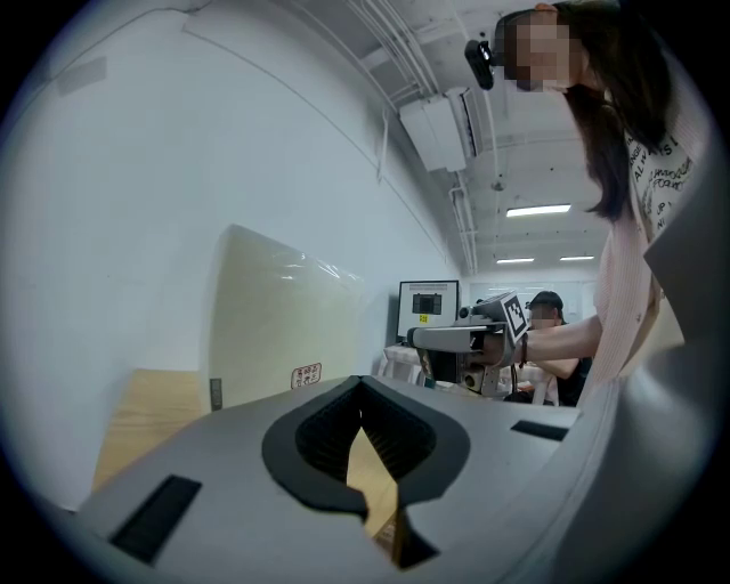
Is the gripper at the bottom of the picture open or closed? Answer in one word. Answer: Closed
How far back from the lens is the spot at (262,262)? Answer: About 15.1 centimeters
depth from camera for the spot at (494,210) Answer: About 258.6 centimeters
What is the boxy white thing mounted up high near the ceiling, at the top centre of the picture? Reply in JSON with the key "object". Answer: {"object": "air conditioner"}
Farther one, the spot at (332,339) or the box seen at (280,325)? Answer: The spot at (332,339)
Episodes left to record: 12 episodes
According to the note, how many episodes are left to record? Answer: There are 12 episodes left to record.
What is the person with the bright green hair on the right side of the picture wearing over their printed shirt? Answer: The person's hair is dark brown, not bright green, and they are wearing a light pink overshirt.
